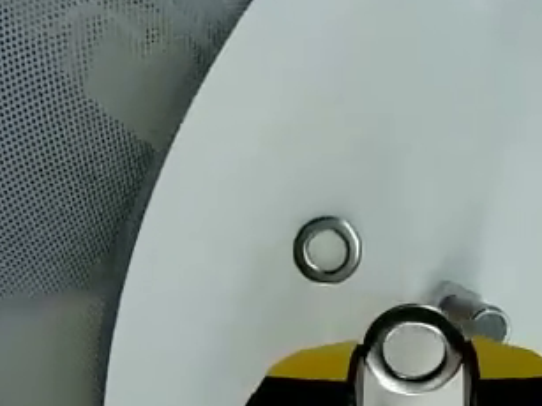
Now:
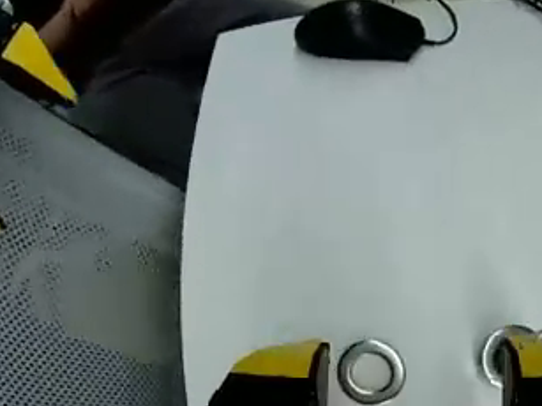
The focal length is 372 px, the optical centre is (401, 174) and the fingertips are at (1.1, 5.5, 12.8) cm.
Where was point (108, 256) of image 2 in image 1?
[156, 31]
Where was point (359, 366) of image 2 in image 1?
[319, 239]
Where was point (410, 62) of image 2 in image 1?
out of view
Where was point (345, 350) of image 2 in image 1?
[315, 218]
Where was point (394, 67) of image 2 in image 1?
out of view
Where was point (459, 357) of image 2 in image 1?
[408, 283]
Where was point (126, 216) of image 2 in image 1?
[183, 2]
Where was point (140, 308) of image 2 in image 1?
[159, 89]
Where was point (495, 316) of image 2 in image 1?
[459, 266]
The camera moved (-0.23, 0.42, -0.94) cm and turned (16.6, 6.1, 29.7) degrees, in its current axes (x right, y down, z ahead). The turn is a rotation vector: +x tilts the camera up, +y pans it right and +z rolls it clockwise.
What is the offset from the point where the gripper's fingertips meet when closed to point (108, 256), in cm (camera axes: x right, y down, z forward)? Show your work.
Same point in image 1: (156, 31)
Lens distortion: too large to triangulate
Depth by eye ~ 19.9 cm
Right of the camera ~ -20.9 cm
Down from the camera ~ 5.9 cm
Offset = (right, down, depth) - fingertips = (-20.9, 5.9, 19.9) - (1.1, 5.5, 12.8) = (-22.0, 0.4, 7.1) cm
Between the fingers? no
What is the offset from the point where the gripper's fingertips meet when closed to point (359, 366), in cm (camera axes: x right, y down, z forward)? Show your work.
Same point in image 1: (319, 239)
Lens distortion: too large to triangulate
Depth by eye ~ 18.3 cm
Right of the camera ~ -2.3 cm
Down from the camera ~ 10.5 cm
Offset = (right, down, depth) - fingertips = (-2.3, 10.5, 18.3) - (1.1, 5.5, 12.8) = (-3.4, 5.0, 5.5) cm
Between the fingers? no
